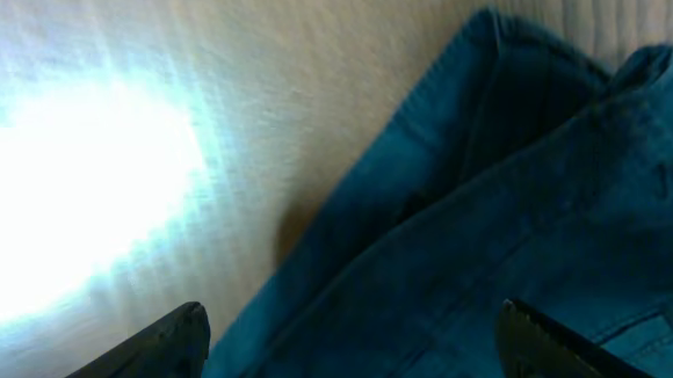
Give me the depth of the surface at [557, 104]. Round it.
0.14 m.
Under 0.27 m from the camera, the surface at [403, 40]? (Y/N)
Y.
